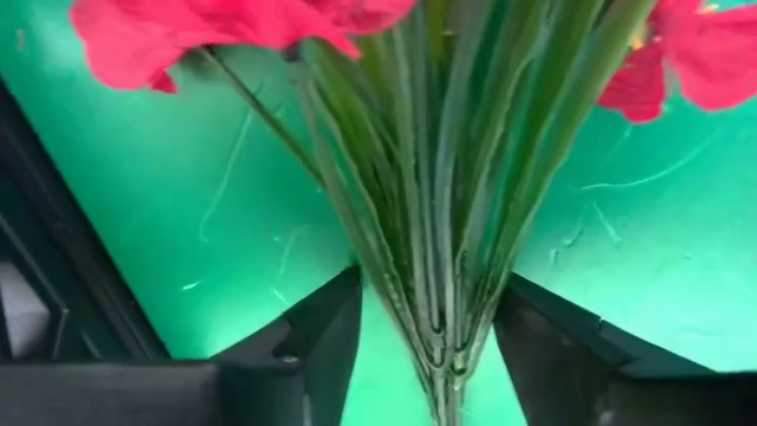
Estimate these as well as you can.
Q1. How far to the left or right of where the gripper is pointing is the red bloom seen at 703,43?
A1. Best guess: 4.9 cm right.

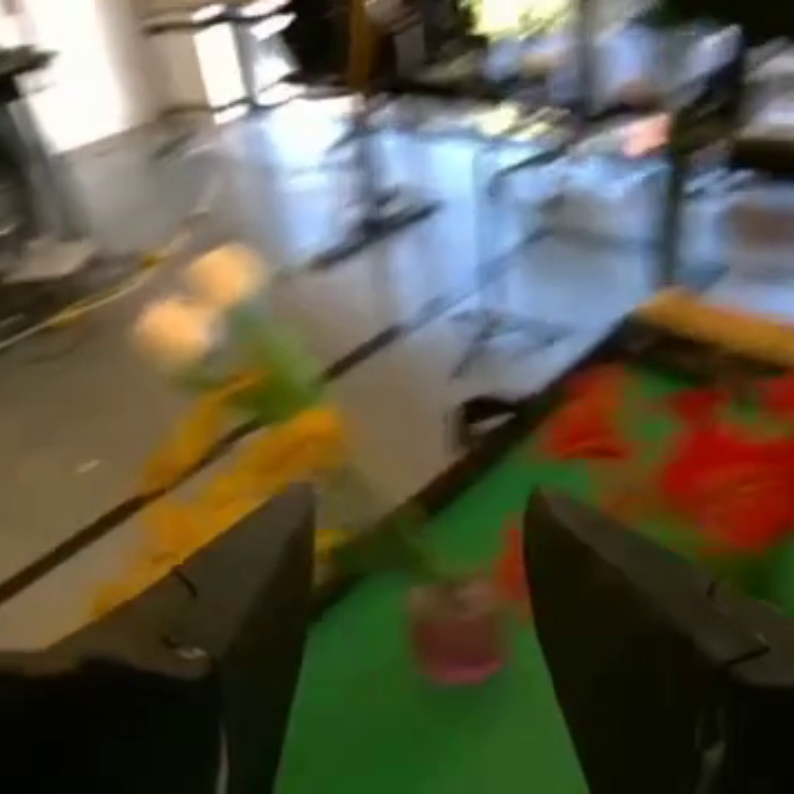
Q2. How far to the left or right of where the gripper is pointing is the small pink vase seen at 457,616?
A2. Best guess: 5.8 cm right.

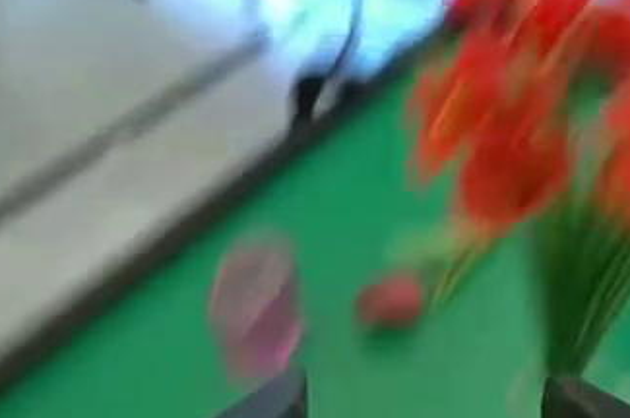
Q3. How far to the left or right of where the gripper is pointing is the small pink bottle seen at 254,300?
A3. Best guess: 7.0 cm left.

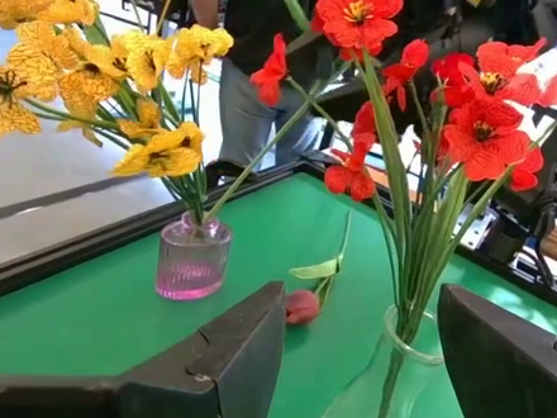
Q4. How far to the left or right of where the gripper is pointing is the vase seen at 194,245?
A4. Best guess: 11.8 cm left.

